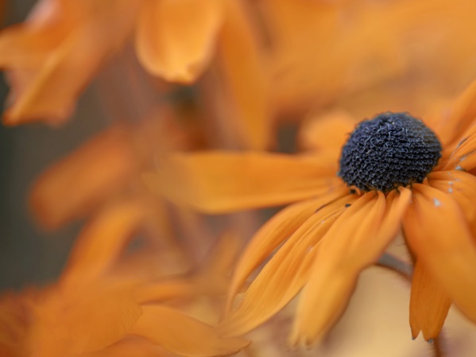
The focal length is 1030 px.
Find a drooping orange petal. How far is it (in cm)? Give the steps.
Pixel: (241, 180)
Edges: (145, 181), (336, 178)
Span in pixels = sqrt((336 - 145)^2 + (181 - 178)^2) = 191 px
Real span ≈ 3.2 cm
Distance = focal length * real span / span in pixels = 1030 * 3.2 / 191 = 17.3 cm
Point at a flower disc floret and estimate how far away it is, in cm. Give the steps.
Pixel: (388, 153)
Edges: (340, 167), (438, 139)
Span in pixels = sqrt((438 - 340)^2 + (167 - 139)^2) = 102 px
Real span ≈ 1.5 cm
Distance = focal length * real span / span in pixels = 1030 * 1.5 / 102 = 15.1 cm
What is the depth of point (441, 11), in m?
0.228
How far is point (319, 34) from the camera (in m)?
0.224
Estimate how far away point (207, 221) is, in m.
0.220
